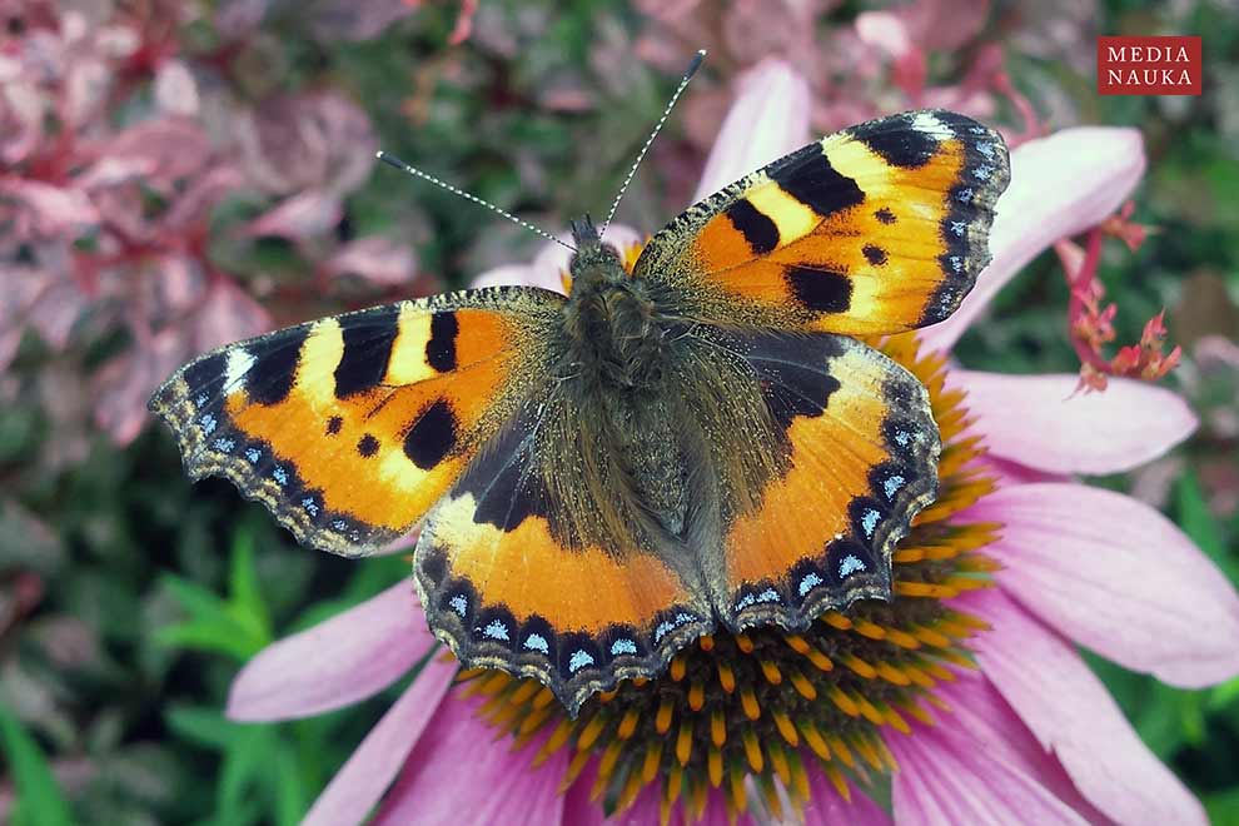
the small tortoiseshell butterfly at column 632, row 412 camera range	11 centimeters.
